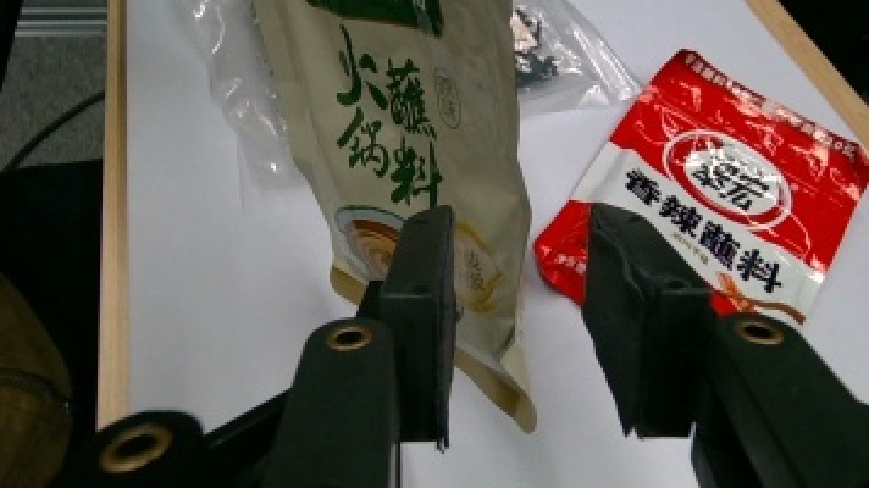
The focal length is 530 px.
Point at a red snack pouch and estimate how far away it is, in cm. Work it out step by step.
Pixel: (735, 174)
Opposite edges: (599, 156), (820, 281)
Apparent span = √((820 - 599)² + (281 - 156)²) = 254 px
Actual span ≈ 15.3 cm
Depth = focal length · actual span / apparent span = 530 · 15.3 / 254 = 31.9 cm
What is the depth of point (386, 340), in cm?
6.7
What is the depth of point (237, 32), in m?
0.325
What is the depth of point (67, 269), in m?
0.323
